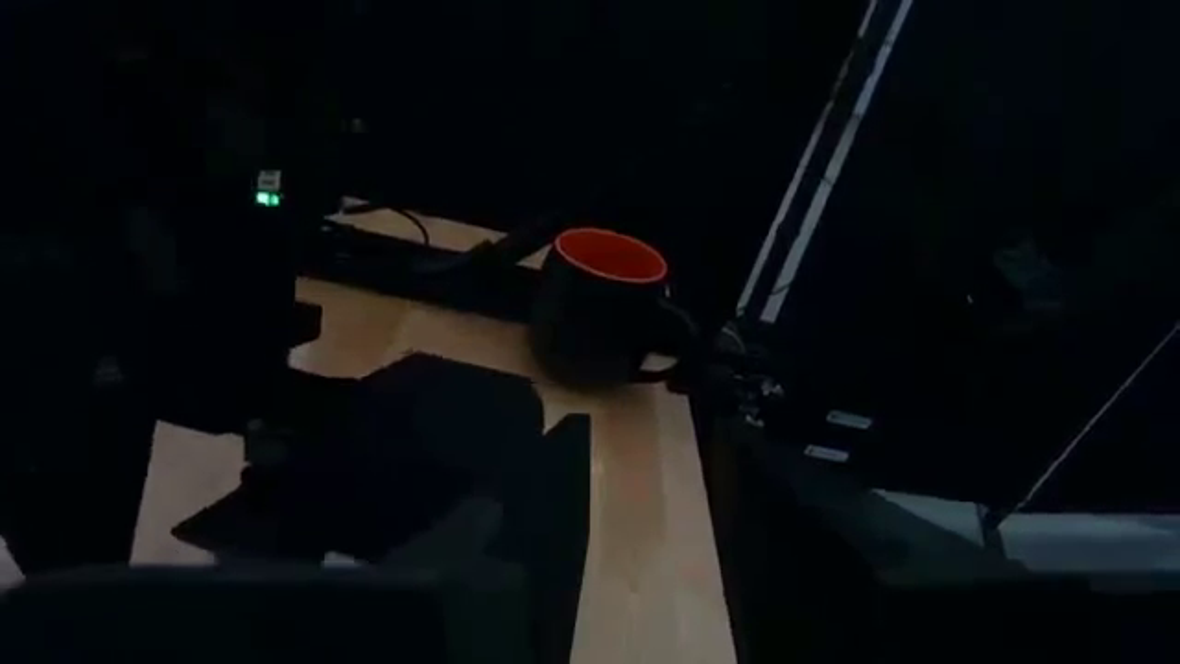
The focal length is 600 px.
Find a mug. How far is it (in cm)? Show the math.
Pixel: (603, 312)
Opposite edges: (599, 386), (633, 238)
Apparent span = sqrt((633 - 599)^2 + (386 - 238)^2) = 152 px
Physical span: about 12.2 cm
Depth = focal length * physical span / apparent span = 600 * 12.2 / 152 = 48.2 cm
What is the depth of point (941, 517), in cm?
156.3
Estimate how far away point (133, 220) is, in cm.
11.5
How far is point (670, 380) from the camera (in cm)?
52.8
